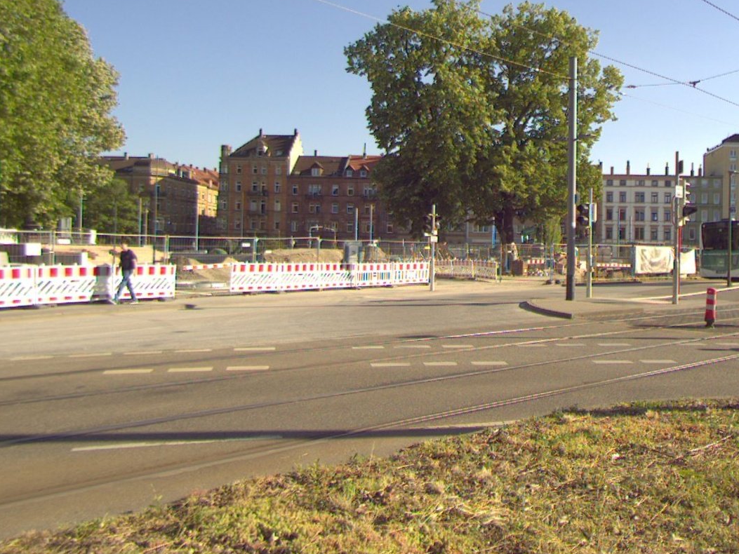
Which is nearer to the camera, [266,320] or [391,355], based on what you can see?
[391,355]

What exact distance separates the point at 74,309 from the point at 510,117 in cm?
4204

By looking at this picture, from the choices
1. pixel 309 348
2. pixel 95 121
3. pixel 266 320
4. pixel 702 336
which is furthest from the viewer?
pixel 95 121

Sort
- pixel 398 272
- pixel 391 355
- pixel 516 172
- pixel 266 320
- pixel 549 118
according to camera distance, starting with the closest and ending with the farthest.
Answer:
pixel 391 355
pixel 266 320
pixel 398 272
pixel 516 172
pixel 549 118

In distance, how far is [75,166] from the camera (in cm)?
4072

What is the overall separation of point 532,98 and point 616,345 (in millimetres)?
47599

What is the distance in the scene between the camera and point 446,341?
35.5 feet

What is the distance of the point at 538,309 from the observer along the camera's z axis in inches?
655

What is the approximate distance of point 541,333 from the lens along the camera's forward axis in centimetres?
1157

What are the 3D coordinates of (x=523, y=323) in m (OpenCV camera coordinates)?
(3.08, 0.91, 13.62)

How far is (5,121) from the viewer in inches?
1191

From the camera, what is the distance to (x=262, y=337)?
1149 cm

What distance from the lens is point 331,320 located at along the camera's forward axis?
14.4 meters

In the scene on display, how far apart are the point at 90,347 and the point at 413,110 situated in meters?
39.7

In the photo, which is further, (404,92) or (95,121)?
(404,92)

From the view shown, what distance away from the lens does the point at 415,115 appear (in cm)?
5268

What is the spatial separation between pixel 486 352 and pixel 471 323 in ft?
11.8

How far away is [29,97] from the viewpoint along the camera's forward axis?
31.5 meters

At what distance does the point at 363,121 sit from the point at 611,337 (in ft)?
152

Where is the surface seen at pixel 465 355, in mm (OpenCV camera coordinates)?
(1346, 1054, 9555)

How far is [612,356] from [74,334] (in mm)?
8618

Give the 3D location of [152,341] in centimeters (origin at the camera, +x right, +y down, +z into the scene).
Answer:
(-328, 93, 1149)

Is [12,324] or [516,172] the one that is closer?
[12,324]
